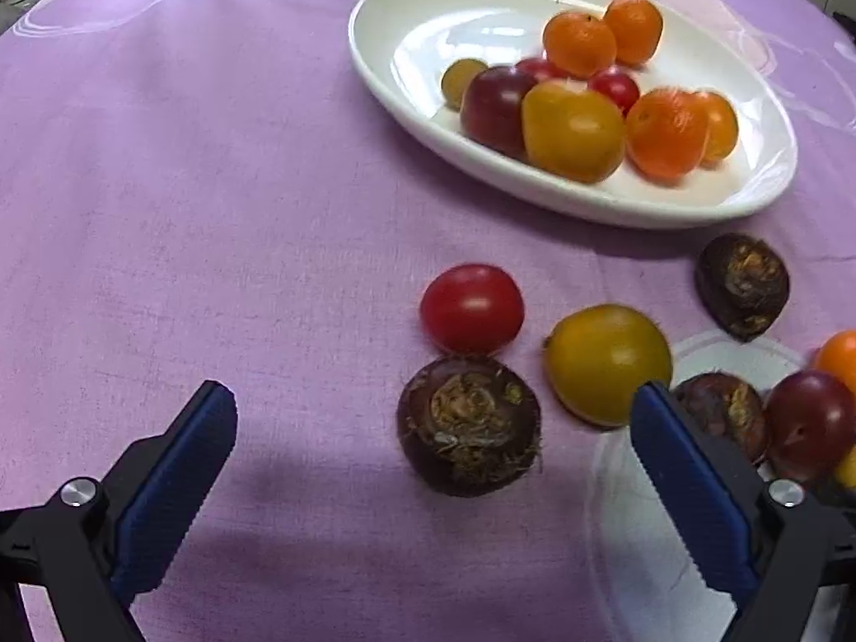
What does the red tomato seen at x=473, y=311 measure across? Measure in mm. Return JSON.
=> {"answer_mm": 33}
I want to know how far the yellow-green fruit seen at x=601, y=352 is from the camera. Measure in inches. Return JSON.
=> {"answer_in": 5.6}
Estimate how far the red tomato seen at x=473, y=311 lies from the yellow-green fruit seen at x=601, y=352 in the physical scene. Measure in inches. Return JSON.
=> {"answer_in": 1.6}
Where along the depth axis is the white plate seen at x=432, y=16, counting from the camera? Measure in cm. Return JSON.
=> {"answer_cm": 29.5}
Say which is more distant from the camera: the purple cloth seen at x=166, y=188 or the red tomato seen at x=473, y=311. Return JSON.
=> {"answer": "purple cloth"}
